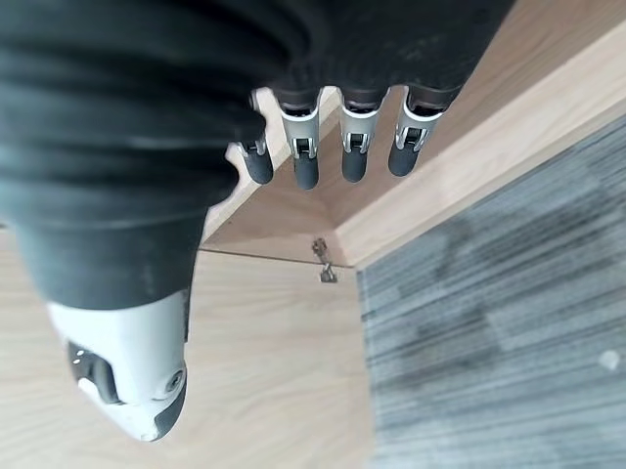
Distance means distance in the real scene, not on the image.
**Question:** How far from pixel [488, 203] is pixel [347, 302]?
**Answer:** 34.8 centimetres.

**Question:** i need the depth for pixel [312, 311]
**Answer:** 60.1 centimetres.

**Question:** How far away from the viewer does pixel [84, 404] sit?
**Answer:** 30.7 centimetres.

